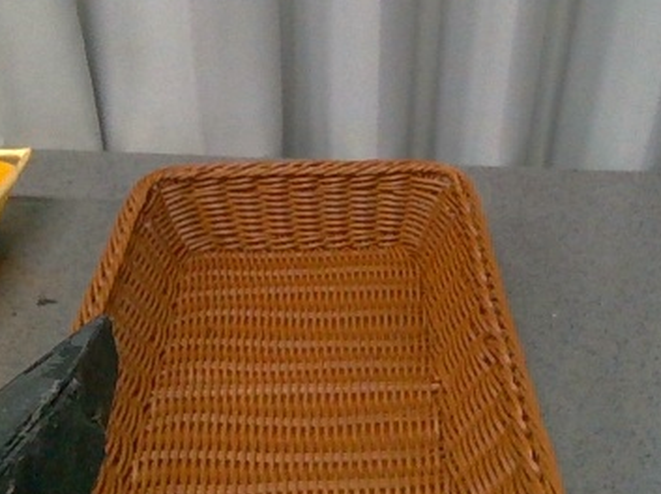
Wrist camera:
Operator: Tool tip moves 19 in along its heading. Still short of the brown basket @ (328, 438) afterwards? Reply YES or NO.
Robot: NO
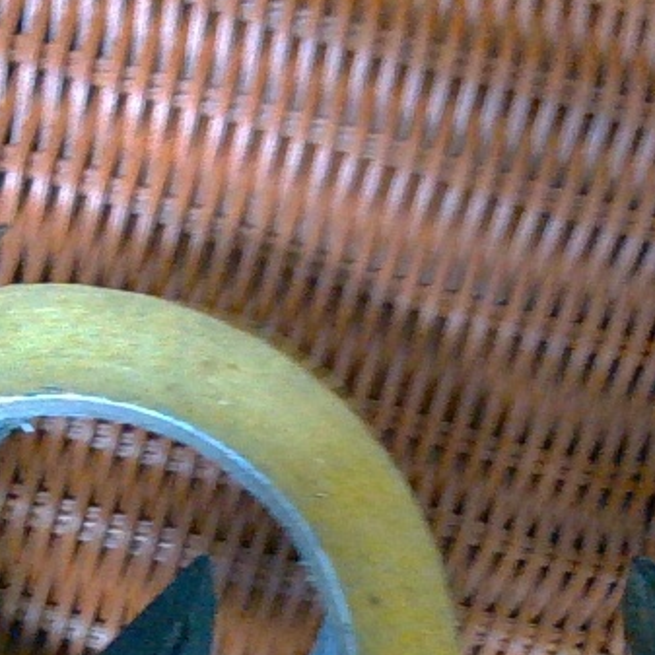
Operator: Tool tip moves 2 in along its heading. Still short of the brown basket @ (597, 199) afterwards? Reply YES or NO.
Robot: YES
